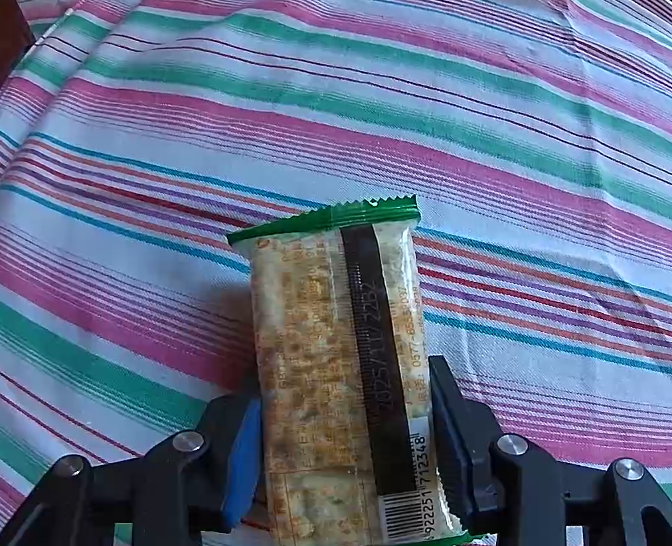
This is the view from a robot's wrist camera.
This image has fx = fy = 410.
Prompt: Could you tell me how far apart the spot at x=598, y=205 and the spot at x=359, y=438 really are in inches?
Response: That's roughly 5.4 inches.

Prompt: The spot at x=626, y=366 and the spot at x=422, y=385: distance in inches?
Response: They're about 3.5 inches apart.

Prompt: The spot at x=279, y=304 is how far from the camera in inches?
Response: I'd say 4.3 inches.

